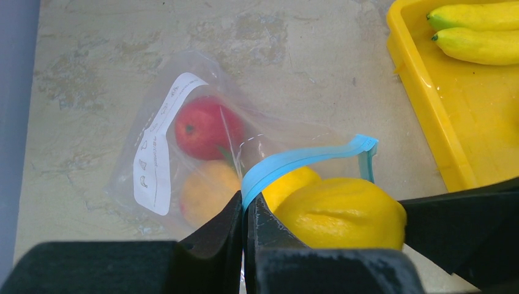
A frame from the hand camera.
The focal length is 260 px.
Q: Would `dist(the yellow fruit at (339, 214)) > dist(the red fruit at (210, 128))` evaluate to true, with dist measured from the camera?
a: no
b: yes
A: a
Q: From the camera's view, would pushing the yellow fruit at (339, 214) on its right side make it slide toward the red fruit at (210, 128)?
a: yes
b: no
A: a
Q: If a text caption were centered exactly between the red fruit at (210, 128) and the yellow fruit at (339, 214), on which side of the caption would the yellow fruit at (339, 214) be: left or right?
a: left
b: right
A: b
Q: If the red fruit at (210, 128) were put where the yellow fruit at (339, 214) is and the yellow fruit at (339, 214) where the red fruit at (210, 128) is, would the yellow fruit at (339, 214) be moving toward the camera?
a: no
b: yes
A: a
